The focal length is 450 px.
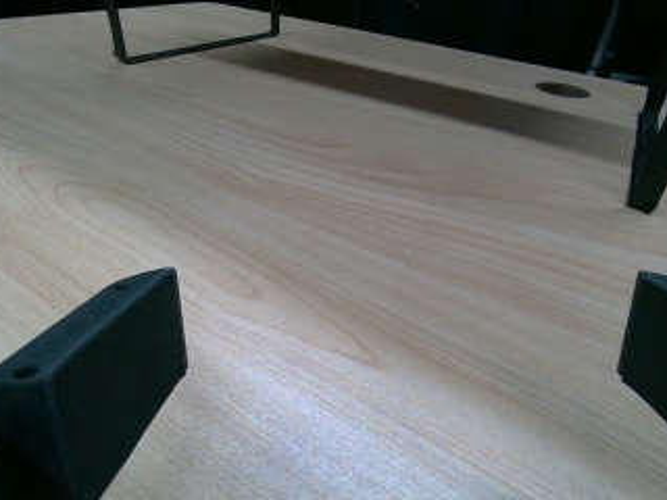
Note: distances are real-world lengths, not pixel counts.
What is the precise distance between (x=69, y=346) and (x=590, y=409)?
0.172 m

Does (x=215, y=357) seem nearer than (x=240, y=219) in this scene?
Yes

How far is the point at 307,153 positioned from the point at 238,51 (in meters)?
0.323

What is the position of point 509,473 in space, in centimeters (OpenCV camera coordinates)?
(5.7, 7.2, 14.2)

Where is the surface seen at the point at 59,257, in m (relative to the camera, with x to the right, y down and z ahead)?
(-0.133, 0.004, 0.228)

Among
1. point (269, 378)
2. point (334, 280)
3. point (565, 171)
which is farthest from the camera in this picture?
point (565, 171)

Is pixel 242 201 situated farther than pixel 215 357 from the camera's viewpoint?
Yes

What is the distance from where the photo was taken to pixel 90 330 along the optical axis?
0.068 metres

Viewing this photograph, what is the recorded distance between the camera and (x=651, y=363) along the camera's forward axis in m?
0.086

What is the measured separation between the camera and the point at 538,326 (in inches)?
7.81

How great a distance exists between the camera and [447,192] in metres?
0.298

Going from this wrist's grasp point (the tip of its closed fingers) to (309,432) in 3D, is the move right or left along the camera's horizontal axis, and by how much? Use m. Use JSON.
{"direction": "left", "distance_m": 0.023}

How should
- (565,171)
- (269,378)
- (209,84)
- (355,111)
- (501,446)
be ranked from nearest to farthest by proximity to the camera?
(501,446)
(269,378)
(565,171)
(355,111)
(209,84)

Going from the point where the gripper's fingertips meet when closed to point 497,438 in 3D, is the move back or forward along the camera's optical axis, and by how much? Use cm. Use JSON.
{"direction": "forward", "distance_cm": 4.1}

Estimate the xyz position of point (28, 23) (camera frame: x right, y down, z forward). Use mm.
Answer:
(-411, -306, 633)

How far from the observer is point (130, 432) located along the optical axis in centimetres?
7.6

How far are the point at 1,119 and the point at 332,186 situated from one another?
272 mm

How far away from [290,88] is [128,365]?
43.4 cm

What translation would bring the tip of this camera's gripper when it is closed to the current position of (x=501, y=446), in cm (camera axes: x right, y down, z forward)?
(4.1, 6.0, 3.8)

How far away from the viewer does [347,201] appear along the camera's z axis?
284 millimetres

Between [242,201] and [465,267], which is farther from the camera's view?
[242,201]

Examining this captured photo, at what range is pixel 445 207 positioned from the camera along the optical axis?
0.927 ft

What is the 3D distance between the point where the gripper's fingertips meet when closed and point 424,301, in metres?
0.103

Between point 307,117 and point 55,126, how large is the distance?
0.197 m

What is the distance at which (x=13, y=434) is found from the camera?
5.9 centimetres

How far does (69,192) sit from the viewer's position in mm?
279

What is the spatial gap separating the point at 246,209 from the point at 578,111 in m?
0.383
